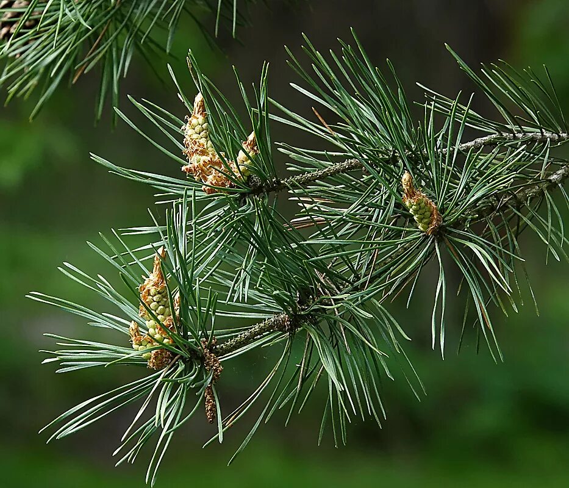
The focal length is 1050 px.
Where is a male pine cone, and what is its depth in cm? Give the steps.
Location: (153, 318)
Endpoints: (152, 368), (161, 247)
Span in pixels = √((161 - 152)² + (368 - 247)²) = 121 px
Physical span ≈ 3.8 cm
Depth = focal length × physical span / span in pixels = 1050 × 3.8 / 121 = 33.0 cm
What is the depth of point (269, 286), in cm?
34.4
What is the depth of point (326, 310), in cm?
35.6
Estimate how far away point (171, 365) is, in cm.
33.4
